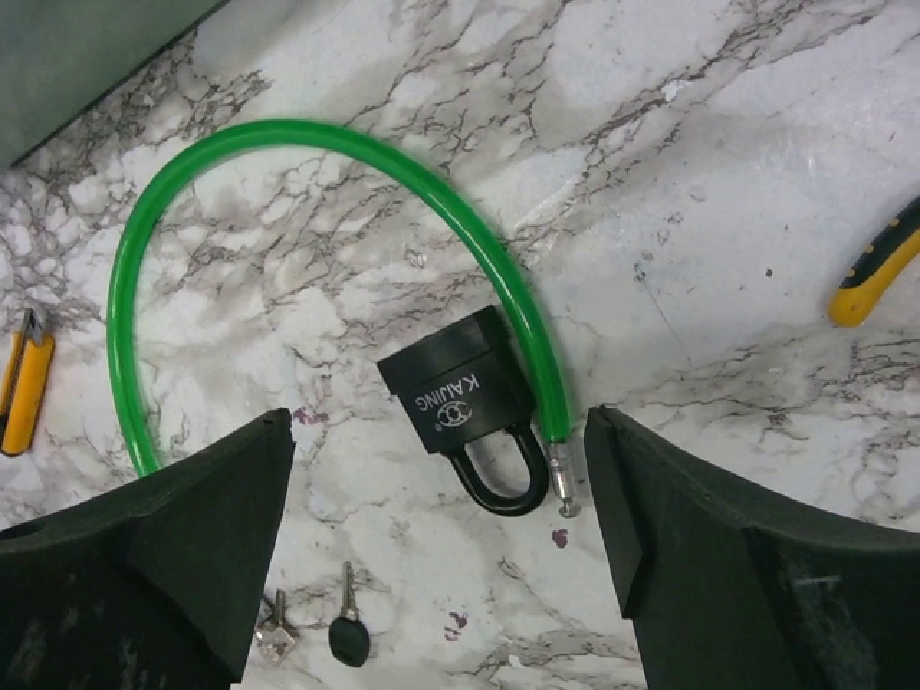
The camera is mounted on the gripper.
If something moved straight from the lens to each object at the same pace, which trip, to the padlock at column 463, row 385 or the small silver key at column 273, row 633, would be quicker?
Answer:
the padlock
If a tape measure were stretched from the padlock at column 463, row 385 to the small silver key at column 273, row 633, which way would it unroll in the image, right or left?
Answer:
left
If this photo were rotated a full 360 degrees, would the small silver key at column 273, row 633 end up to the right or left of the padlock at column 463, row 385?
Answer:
left
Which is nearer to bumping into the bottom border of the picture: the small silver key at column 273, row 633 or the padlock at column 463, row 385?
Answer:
the small silver key
